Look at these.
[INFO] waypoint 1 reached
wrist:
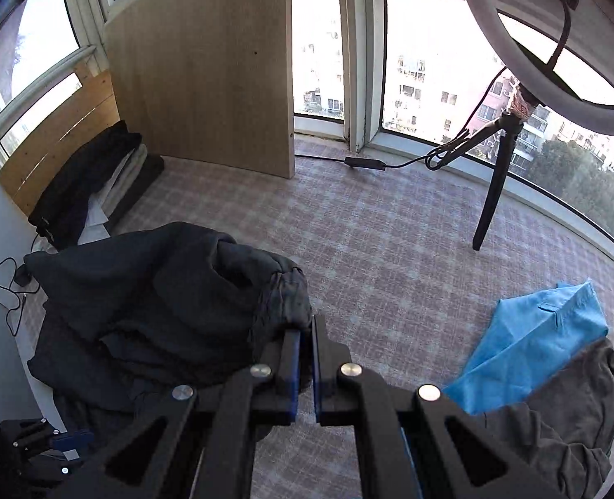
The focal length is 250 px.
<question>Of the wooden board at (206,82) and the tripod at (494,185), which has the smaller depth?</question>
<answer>the tripod</answer>
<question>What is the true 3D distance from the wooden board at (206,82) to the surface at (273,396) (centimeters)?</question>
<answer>44.0 cm</answer>
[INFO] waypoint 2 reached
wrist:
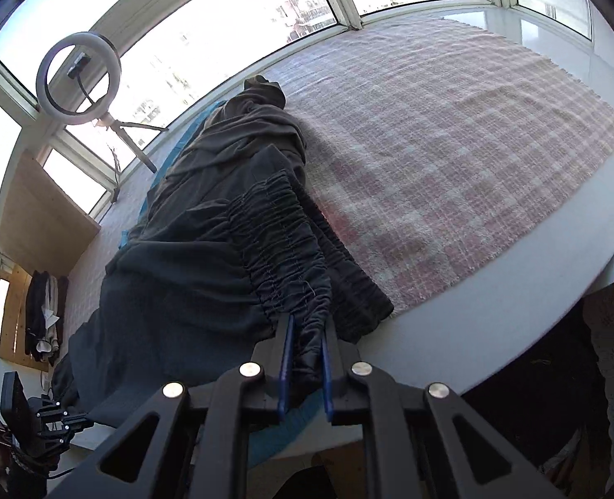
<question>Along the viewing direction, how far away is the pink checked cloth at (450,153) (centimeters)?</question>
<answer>22.6 cm</answer>
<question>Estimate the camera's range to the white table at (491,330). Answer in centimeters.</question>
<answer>14.8 cm</answer>
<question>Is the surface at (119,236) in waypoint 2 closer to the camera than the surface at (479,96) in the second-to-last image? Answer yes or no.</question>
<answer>no</answer>
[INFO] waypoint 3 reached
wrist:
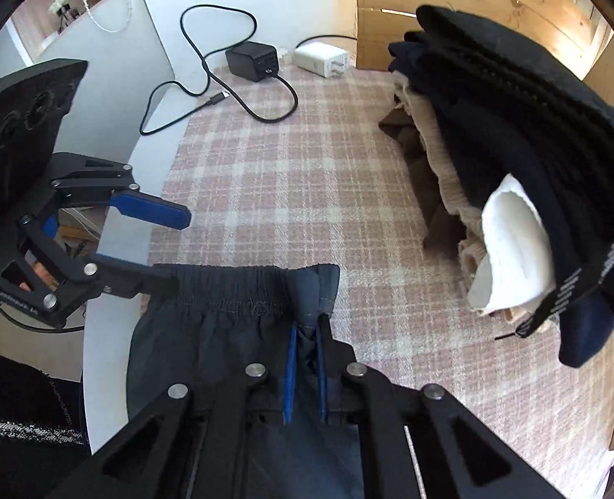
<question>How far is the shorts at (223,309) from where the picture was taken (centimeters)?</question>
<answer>14.9 cm</answer>
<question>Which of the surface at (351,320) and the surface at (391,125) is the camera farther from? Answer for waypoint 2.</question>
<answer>the surface at (391,125)</answer>
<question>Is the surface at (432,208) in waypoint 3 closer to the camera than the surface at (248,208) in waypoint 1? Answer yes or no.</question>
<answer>yes</answer>
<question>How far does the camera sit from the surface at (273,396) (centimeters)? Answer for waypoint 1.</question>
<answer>6.9 cm</answer>
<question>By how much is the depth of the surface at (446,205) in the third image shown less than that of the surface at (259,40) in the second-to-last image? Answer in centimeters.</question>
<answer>35.7 cm</answer>
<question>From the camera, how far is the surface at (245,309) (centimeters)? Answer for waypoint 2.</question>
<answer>14.1 cm</answer>
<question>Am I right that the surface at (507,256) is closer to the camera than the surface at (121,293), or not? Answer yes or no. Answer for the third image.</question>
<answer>yes</answer>
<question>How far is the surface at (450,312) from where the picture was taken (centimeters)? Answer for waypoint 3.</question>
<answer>14.8 cm</answer>
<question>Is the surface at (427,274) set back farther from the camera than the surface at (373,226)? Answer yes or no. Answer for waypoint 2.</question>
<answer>no</answer>
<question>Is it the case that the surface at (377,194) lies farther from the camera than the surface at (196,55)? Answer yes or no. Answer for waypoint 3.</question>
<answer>no</answer>
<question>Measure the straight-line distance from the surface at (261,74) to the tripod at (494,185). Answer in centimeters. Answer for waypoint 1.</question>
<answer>34.3 cm</answer>
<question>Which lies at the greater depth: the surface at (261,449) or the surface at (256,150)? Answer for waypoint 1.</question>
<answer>the surface at (256,150)</answer>
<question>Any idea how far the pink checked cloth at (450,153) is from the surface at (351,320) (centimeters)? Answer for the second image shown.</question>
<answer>20.3 cm</answer>
